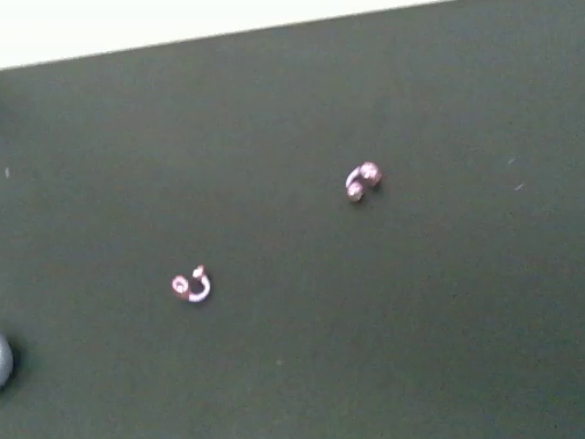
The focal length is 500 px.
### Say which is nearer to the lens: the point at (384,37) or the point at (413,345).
point at (413,345)

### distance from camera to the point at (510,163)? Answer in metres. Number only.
0.364

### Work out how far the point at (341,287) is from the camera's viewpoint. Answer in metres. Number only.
0.344

